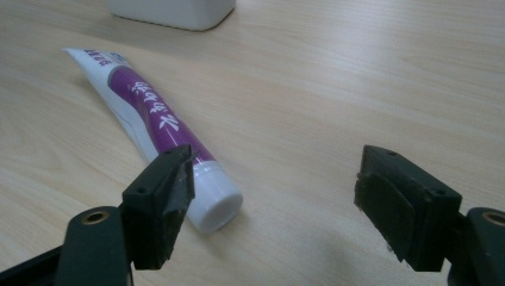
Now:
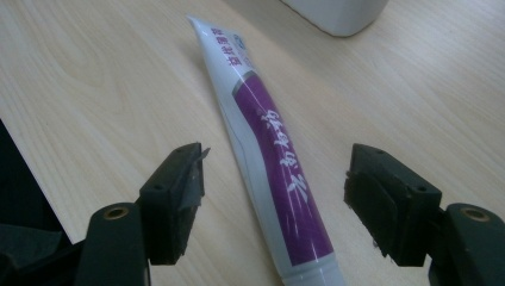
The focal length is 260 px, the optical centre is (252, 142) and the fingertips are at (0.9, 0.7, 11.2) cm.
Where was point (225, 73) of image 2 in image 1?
[98, 72]
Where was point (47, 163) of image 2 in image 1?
out of view
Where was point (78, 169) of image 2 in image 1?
out of view
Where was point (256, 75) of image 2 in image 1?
[127, 67]
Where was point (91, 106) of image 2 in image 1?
out of view
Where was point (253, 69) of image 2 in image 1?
[124, 65]
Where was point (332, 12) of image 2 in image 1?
[188, 13]
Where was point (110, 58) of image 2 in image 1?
[9, 110]
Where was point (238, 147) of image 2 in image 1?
[128, 127]
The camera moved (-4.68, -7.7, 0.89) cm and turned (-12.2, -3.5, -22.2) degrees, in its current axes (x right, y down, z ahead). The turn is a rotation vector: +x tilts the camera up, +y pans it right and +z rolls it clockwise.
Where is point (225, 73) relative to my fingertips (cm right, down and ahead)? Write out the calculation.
Match in image 1: (98, 72)
Lens distortion: small
With the camera's turn undone = (98, 72) rotated by (12.2, 3.5, 22.2) degrees = (154, -44)
Shift in y = -44 - 73 = -117 px
Pixels from centre = -44 - 142 = -186 px
Depth = (focal length * move down - pixels from centre * move ahead) / shift = (260 * (-7.7) - (-186) * 0.89) / (-117) = (-2002 - (-165.54)) / (-117) = -1836.46 / (-117) = 15.7 cm
Right of the camera = (x - centre x) * depth / focal length = (225 - 252) * 15.7 / 260 = -1.6 cm
Down from the camera = (y - centre y) * depth / focal length = (73 - 142) * 15.7 / 260 = -4.2 cm
Offset = (right, down, depth) - fingertips = (-1.6, -4.2, 15.7) - (0.9, 0.7, 11.2) = (-2.5, -4.9, 4.5) cm
Between the fingers? no
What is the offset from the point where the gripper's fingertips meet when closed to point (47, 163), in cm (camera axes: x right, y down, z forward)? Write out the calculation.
Match in image 1: out of view, so can't triangulate
Depth by eye ≈ 15.9 cm
Right of the camera ≈ -12.7 cm
Down from the camera ≈ 1.3 cm
Offset = (right, down, depth) - fingertips = (-12.7, 1.3, 15.9) - (0.9, 0.7, 11.2) = (-13.6, 0.6, 4.7) cm
Between the fingers? no
